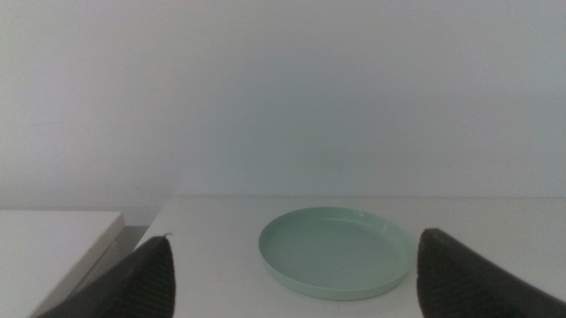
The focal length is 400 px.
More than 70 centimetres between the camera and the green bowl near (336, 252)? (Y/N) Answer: N
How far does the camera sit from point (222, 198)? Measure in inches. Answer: 26.0 inches from the camera.
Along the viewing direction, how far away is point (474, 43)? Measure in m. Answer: I'd say 0.581 metres.
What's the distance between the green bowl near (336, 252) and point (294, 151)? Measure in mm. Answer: Roughly 195 millimetres.
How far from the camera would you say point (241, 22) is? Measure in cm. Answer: Estimated at 57.7 centimetres.
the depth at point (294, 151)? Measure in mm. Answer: Roughly 639 millimetres from the viewpoint.
